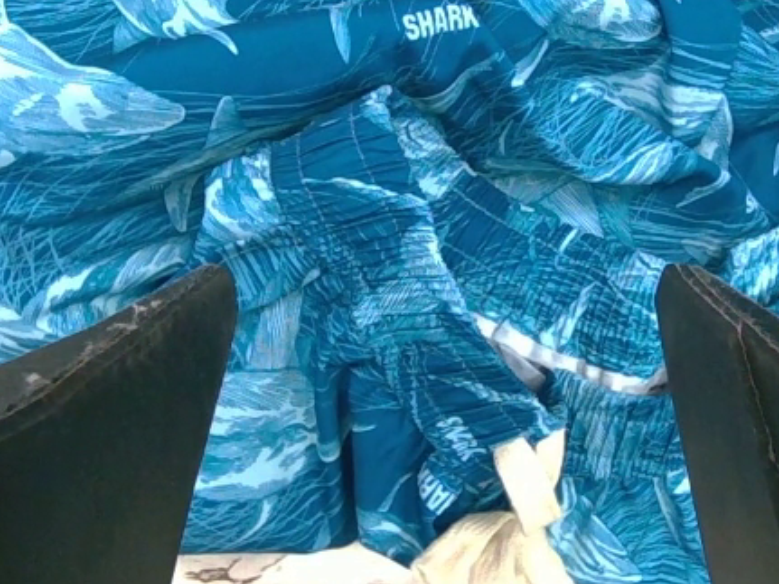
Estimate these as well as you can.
How big is the sideways gap from the hand to the white drawstring, and which way? right 0.9 cm
